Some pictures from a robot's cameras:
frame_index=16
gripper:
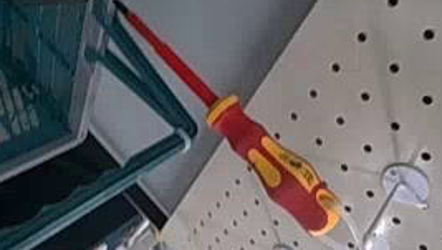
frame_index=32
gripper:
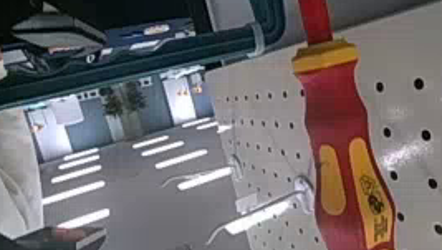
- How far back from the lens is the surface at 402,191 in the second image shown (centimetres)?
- 21.2 cm
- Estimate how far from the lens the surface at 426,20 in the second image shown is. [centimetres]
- 17.0 cm
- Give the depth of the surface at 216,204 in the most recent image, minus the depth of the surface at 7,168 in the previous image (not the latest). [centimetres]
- 332.5 cm
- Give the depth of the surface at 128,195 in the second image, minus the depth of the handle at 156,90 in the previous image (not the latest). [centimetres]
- 384.9 cm
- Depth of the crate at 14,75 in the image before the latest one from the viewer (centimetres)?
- 43.2 cm
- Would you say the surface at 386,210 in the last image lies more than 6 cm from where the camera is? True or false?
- true
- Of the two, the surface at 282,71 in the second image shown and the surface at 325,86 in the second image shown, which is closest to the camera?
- the surface at 325,86 in the second image shown
